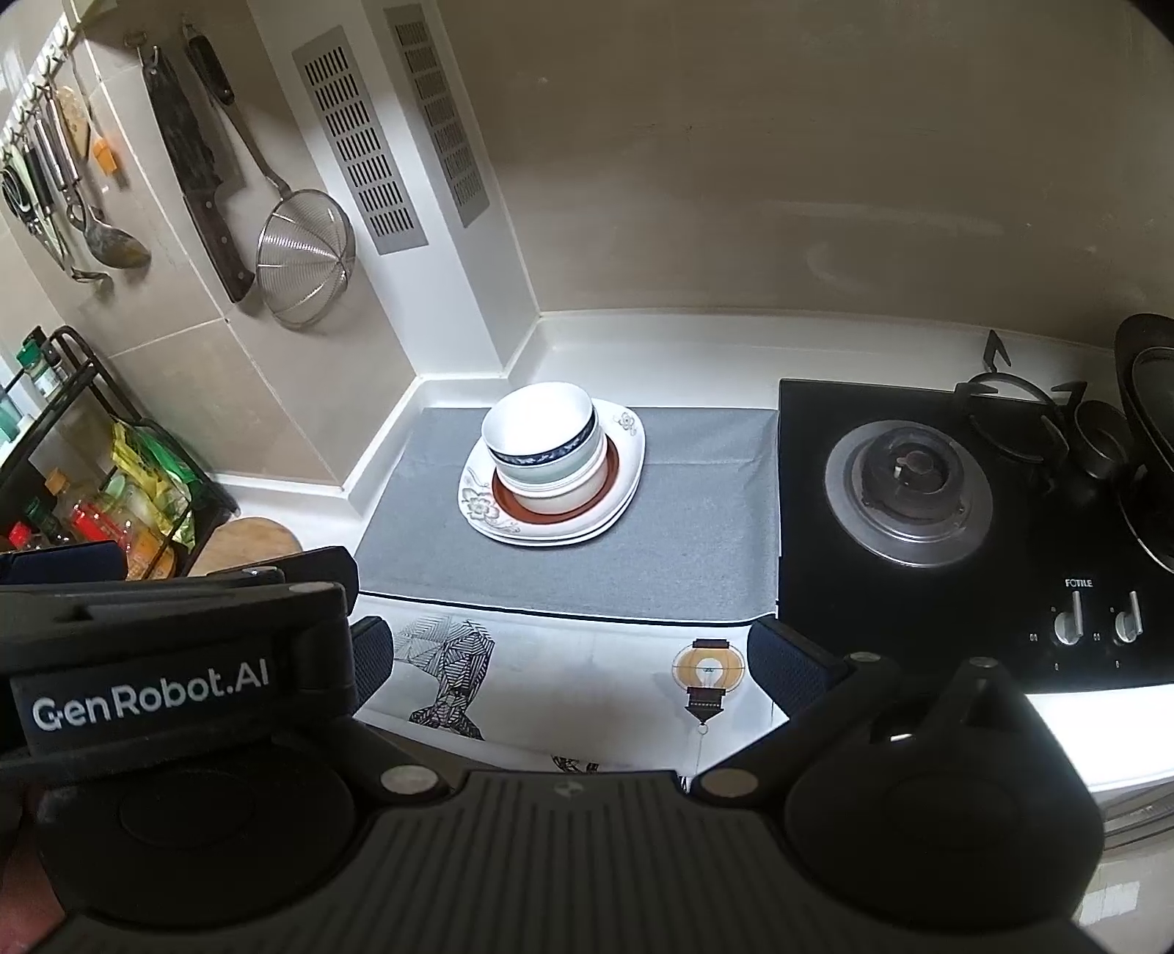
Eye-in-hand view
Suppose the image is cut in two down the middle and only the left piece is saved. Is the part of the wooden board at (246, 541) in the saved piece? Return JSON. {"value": "yes"}
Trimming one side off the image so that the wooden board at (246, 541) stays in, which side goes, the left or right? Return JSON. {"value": "right"}
